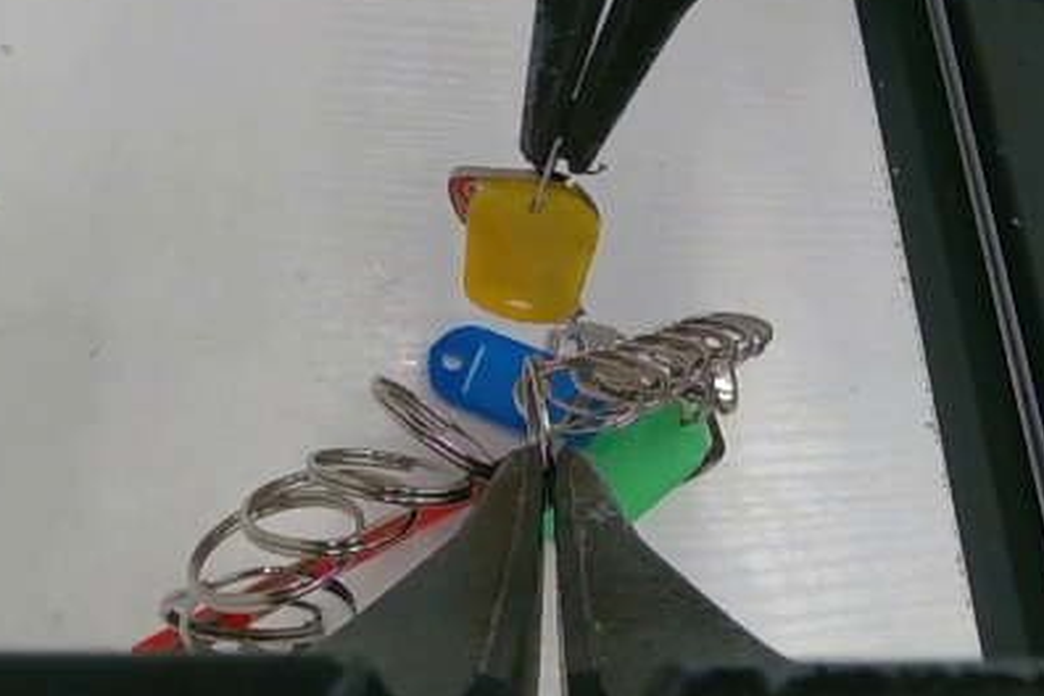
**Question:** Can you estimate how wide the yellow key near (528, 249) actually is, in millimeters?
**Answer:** 20 millimeters

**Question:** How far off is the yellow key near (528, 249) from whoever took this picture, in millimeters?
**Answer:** 166 millimeters

